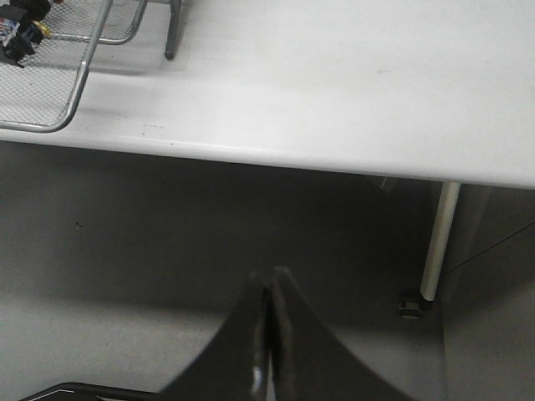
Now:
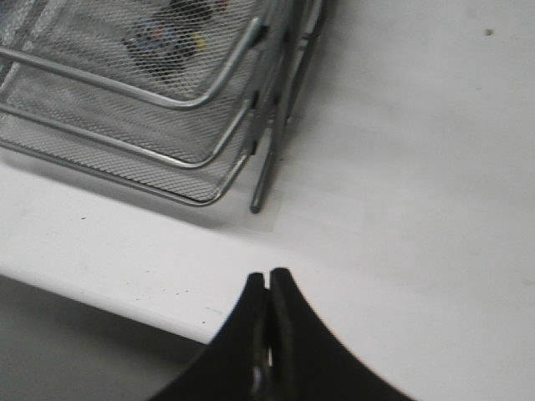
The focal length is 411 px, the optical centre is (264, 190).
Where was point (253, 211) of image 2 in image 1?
[168, 58]
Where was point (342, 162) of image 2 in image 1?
[233, 18]
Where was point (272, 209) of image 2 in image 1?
[183, 56]
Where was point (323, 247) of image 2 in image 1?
[227, 74]
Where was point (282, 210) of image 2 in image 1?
[192, 55]
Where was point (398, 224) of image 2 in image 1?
[281, 51]
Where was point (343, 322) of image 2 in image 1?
[249, 117]
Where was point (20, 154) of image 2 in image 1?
out of view
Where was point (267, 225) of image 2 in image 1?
[181, 67]
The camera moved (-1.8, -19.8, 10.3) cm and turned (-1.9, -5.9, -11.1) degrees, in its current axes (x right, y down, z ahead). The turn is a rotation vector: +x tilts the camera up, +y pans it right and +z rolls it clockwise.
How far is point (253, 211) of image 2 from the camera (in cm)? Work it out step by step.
Match in image 1: (168, 58)
Lens distortion: small
Corrected for the turn = (168, 58) rotated by (1.9, 5.9, 11.1) degrees = (239, 33)
Parallax in y = 33 - 211 = -178 px
Pixels from centre = 33 - 190 = -157 px
Depth = (focal length * move down - pixels from centre * move ahead) / parallax = (411 * (-19.8) - (-157) * 10.3) / (-178) = (-8137.8 - (-1617.1)) / (-178) = -6520.7 / (-178) = 36.6 cm
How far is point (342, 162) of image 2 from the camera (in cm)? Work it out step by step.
Match in image 1: (233, 18)
Lens distortion: small
Corrected for the turn = (233, 18) rotated by (1.9, 5.9, 11.1) degrees = (311, 3)
Parallax in y = 3 - 162 = -159 px
Pixels from centre = 3 - 190 = -187 px
Depth = (focal length * move down - pixels from centre * move ahead) / parallax = (411 * (-19.8) - (-187) * 10.3) / (-159) = (-8137.8 - (-1926.1)) / (-159) = -6211.7 / (-159) = 39.1 cm
